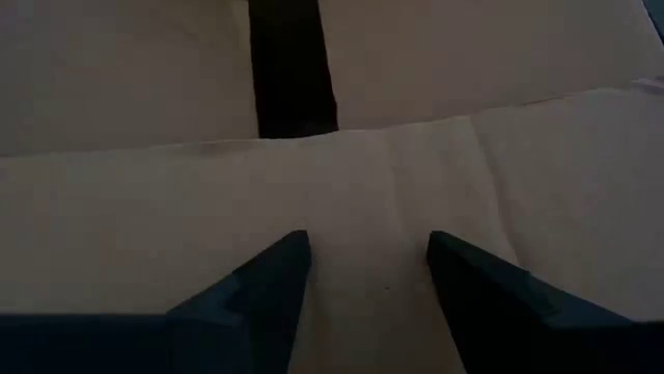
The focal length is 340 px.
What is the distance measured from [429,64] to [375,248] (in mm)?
80

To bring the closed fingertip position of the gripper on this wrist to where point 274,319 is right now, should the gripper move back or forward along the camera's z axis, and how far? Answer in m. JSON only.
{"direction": "back", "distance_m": 0.039}

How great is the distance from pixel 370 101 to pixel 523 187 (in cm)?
6.4

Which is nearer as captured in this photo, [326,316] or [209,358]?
[209,358]

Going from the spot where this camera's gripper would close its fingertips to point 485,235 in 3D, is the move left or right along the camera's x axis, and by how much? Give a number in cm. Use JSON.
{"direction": "right", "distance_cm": 4.1}

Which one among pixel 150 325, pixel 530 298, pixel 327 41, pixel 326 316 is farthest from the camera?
pixel 327 41

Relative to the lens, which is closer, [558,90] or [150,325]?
[150,325]

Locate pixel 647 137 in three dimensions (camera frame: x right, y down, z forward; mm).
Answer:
(118, -19, 125)

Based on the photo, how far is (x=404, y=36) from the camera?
0.144 meters

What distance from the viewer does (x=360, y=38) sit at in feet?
0.473

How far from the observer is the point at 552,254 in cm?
11.2

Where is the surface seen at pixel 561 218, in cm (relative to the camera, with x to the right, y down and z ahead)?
(7.9, 1.0, 11.6)

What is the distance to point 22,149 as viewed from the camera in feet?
0.405

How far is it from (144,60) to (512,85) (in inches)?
5.98

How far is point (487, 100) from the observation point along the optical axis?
5.19 inches

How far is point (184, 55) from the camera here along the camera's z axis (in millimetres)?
143

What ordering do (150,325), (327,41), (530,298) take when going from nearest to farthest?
(150,325)
(530,298)
(327,41)

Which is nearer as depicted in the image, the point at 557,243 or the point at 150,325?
the point at 150,325

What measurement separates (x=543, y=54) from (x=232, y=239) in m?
0.143

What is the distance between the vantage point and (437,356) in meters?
0.103

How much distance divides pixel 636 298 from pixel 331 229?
0.329ft

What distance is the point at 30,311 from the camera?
0.106 meters

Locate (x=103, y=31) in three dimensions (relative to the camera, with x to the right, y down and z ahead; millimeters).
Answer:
(-100, -68, 145)

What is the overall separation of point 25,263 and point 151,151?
0.178ft

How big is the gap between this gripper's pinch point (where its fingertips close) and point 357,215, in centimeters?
1.2

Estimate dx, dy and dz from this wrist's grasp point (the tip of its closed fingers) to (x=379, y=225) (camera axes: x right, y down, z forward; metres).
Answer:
(0.005, -0.006, 0.006)

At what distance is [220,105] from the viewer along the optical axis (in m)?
0.133
